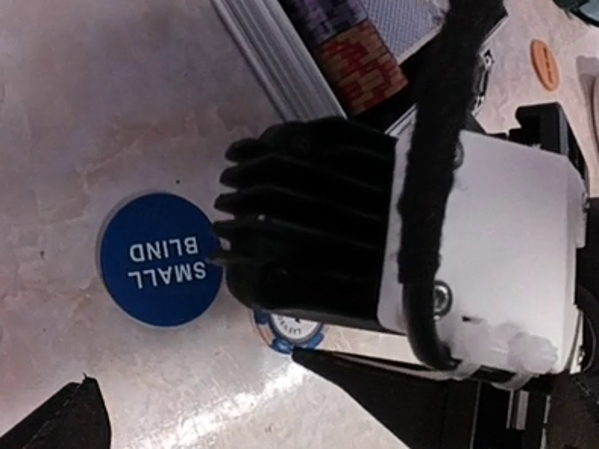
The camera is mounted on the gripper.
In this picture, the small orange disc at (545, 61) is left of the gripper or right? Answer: Right
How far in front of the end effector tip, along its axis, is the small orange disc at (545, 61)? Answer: Roughly 383 mm
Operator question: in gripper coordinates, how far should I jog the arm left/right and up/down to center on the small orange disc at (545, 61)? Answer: 208 mm to the right and 41 mm down
